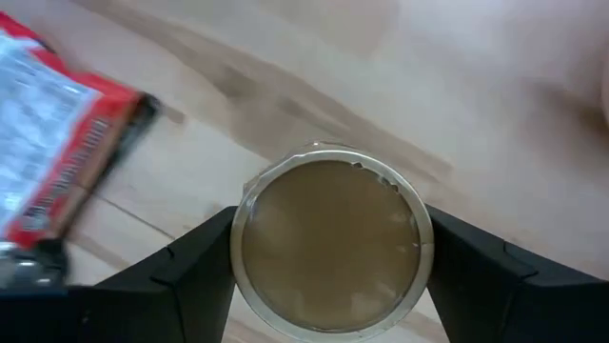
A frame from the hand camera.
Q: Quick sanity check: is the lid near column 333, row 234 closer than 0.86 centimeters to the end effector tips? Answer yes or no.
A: No
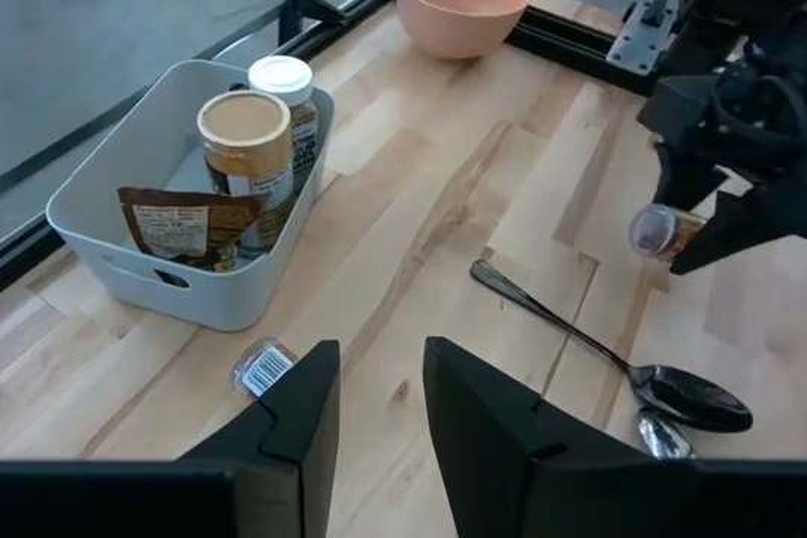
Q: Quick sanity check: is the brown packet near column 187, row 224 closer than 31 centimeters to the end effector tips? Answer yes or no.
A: Yes
